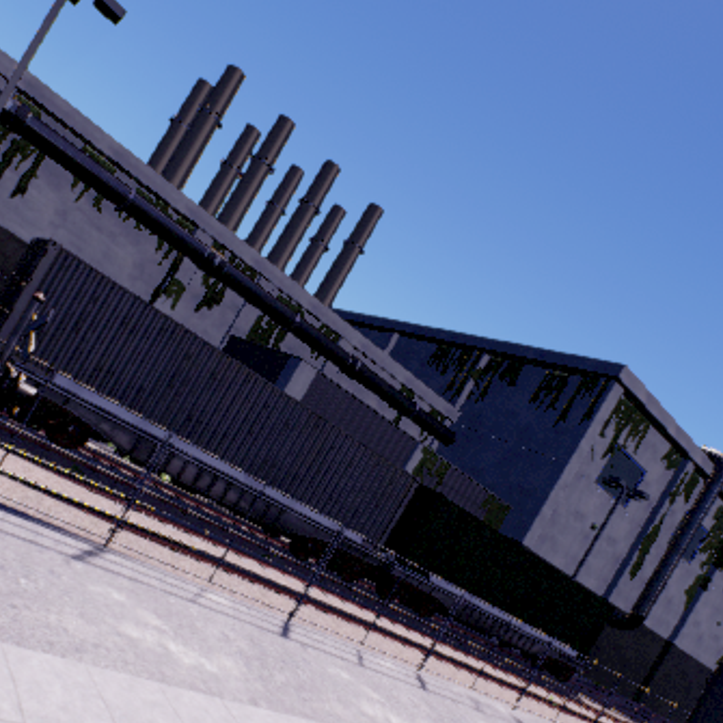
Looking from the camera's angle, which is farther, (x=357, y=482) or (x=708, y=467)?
(x=708, y=467)

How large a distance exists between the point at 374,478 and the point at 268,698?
1163 cm

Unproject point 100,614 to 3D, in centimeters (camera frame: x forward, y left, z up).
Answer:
(832, 337, -327)

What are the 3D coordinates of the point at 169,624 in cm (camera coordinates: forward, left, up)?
(925, 274, -378)

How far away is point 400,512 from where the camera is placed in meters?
21.2

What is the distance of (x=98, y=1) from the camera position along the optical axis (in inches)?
694

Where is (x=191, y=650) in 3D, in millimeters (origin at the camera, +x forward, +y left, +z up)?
(8916, 2360, -4017)

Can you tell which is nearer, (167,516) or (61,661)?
(61,661)

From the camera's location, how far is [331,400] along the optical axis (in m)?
30.7

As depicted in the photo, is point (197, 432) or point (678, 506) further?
point (678, 506)

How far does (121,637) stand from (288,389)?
2117 cm

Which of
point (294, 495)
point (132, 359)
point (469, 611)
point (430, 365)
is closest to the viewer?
point (132, 359)

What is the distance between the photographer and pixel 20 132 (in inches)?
1134

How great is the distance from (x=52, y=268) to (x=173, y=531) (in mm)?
6176

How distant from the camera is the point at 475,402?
44806 mm

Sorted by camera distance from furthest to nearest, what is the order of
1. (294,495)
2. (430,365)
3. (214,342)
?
(430,365) > (214,342) > (294,495)

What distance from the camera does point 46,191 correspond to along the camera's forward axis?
30.8m

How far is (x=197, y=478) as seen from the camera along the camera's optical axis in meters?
17.2

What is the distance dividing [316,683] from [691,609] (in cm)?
4579

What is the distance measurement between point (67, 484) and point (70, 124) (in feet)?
71.8

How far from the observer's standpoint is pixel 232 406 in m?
17.6

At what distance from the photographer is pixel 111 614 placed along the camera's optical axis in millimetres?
8491

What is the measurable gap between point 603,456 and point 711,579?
1712 cm
